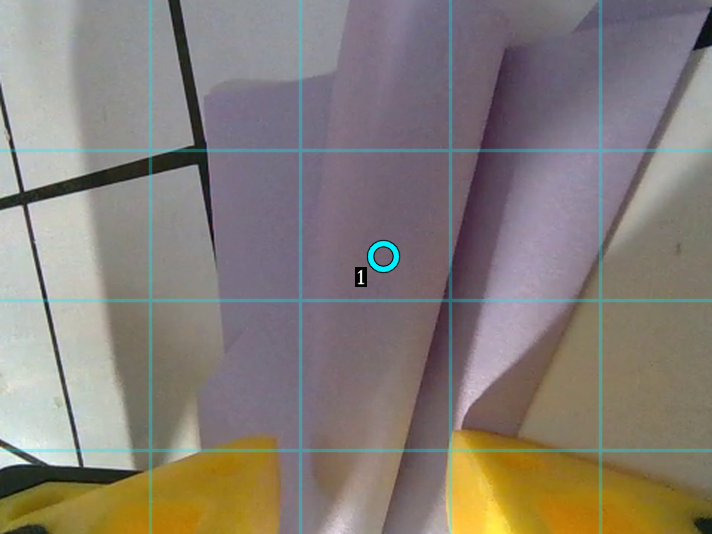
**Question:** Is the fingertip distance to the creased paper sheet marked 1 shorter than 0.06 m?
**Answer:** Yes.

